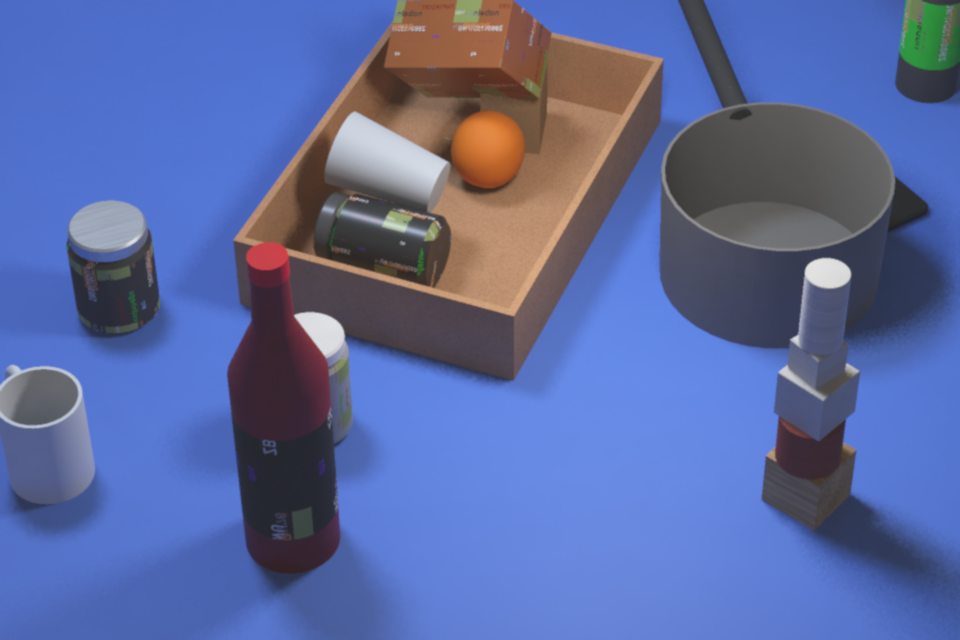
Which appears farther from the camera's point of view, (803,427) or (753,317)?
(753,317)

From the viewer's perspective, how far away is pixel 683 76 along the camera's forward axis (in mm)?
2400

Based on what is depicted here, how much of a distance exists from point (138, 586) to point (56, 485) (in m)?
0.118

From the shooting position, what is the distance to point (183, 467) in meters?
2.022

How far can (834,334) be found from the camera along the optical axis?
1.847 m

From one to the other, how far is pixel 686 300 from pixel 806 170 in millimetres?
188

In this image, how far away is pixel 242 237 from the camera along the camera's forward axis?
211.8 centimetres

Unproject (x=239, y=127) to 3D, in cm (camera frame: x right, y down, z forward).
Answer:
(-23.0, -18.4, 234.9)

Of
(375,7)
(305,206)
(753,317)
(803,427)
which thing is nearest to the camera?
(803,427)

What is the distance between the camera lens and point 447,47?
7.279 feet

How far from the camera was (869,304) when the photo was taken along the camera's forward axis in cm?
214.9

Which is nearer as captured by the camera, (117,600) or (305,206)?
(117,600)

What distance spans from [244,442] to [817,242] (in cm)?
62.4

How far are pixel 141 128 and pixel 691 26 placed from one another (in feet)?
1.752

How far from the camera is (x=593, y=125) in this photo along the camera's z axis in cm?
234.1

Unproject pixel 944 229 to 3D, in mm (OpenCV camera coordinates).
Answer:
(422, -82, 2231)

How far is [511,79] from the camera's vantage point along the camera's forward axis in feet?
7.262
